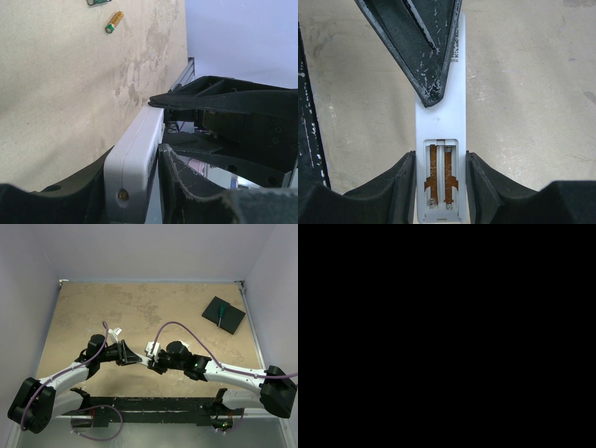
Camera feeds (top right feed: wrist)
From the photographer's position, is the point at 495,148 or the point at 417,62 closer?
the point at 417,62

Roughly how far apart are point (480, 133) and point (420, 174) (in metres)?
0.146

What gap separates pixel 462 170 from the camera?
0.443ft

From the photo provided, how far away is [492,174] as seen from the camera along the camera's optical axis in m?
0.093

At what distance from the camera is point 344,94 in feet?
0.856

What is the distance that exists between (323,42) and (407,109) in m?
0.152

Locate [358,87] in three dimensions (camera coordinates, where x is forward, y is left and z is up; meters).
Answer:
(0.265, 0.117, 0.033)

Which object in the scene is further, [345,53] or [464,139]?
[345,53]

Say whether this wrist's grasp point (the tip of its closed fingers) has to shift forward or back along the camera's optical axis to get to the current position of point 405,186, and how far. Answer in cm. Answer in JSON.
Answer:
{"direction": "back", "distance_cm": 5.7}

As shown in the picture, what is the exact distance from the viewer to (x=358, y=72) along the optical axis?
0.887 feet

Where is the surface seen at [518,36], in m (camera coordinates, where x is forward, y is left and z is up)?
(0.310, -0.109, 0.115)

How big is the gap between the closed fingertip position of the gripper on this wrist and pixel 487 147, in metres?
0.129

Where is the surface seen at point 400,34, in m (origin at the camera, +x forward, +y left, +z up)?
(0.114, 0.026, 0.044)

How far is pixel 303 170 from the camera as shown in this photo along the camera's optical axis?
231 millimetres

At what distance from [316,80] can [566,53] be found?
362mm

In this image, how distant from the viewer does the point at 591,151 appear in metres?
0.275

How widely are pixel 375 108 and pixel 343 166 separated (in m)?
0.080

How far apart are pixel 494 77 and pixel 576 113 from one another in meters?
0.127

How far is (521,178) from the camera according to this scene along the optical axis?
256mm

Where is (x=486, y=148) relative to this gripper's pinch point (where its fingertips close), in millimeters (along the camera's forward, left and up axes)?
(114, -55, -19)

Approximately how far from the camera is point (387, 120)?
0.258 m

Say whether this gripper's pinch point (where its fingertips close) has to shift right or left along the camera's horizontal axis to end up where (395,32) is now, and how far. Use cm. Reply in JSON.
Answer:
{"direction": "left", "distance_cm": 2.6}

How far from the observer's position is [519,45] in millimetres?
306

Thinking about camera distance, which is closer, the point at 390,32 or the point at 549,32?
the point at 390,32

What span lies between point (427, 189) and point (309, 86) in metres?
0.222

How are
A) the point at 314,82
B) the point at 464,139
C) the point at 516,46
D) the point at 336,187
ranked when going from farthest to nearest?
the point at 516,46, the point at 314,82, the point at 336,187, the point at 464,139

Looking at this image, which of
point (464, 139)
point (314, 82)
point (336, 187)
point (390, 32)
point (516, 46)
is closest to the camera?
point (390, 32)
